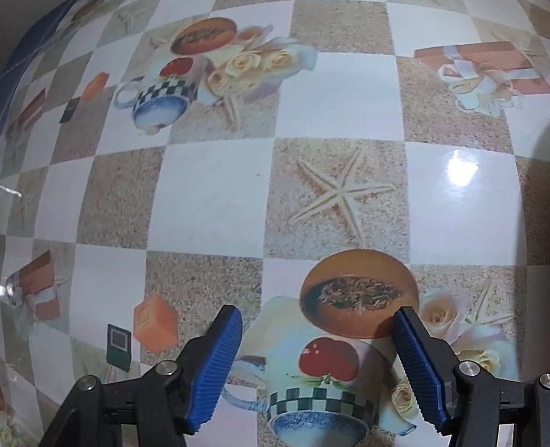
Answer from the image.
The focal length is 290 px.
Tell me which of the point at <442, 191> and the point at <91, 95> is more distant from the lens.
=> the point at <91, 95>
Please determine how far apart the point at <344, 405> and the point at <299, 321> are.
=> 4.5 centimeters
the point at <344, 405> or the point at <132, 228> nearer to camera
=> the point at <344, 405>
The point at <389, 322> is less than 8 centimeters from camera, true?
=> no
